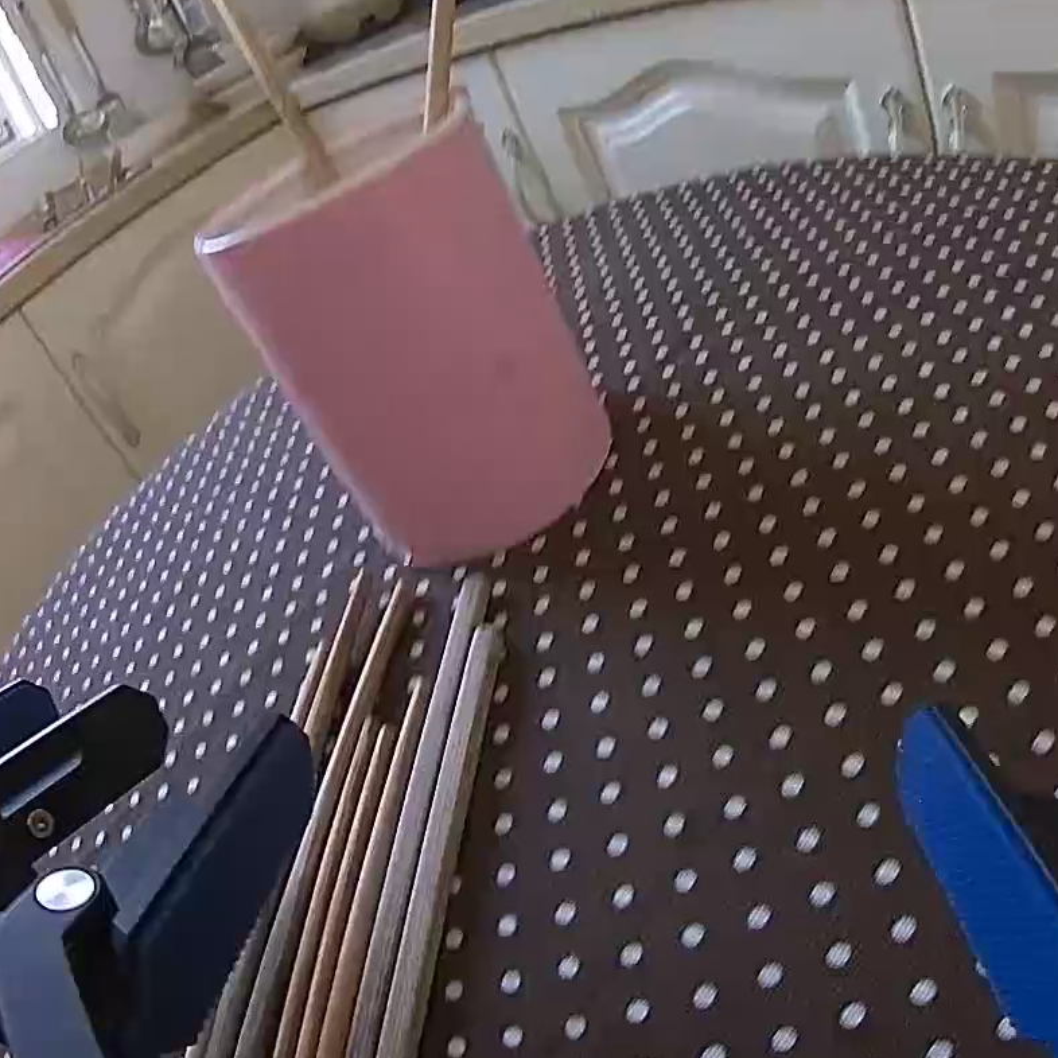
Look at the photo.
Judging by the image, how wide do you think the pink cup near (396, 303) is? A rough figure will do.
It's about 8 centimeters across.
